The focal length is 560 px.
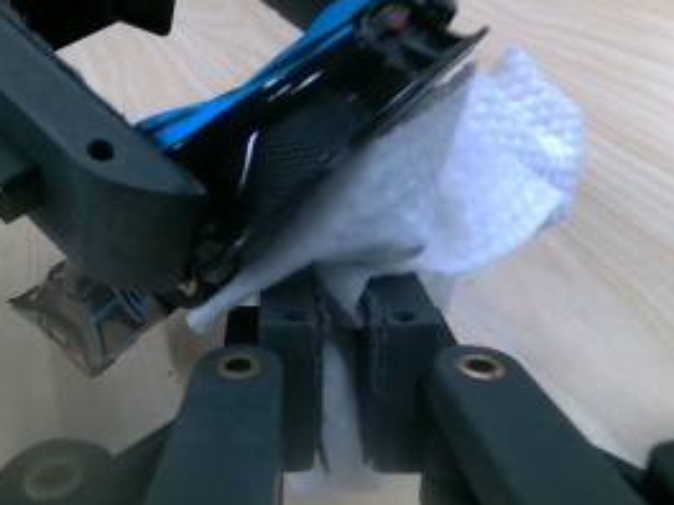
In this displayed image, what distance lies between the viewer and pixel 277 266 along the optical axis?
86 millimetres

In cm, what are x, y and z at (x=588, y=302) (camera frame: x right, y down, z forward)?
(7.7, 1.5, 18.1)

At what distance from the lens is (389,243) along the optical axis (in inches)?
3.49

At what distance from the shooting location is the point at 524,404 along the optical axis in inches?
2.52

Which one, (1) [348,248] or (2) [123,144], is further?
(1) [348,248]

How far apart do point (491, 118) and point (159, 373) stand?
5.71 inches

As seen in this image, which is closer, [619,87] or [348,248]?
[348,248]

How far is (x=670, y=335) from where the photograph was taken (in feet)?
0.55

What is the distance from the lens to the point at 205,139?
7.0cm

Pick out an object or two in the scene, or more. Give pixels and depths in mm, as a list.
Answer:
- white wipe (455,195): 98 mm

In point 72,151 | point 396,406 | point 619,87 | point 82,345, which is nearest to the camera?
point 72,151

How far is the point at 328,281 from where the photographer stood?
90mm

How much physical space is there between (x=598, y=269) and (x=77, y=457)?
0.17 metres

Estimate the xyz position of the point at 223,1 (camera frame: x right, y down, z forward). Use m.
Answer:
(-0.088, -0.195, 0.418)

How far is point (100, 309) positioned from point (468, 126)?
0.09m

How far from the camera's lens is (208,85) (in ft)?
1.09

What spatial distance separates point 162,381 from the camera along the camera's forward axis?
0.19 meters
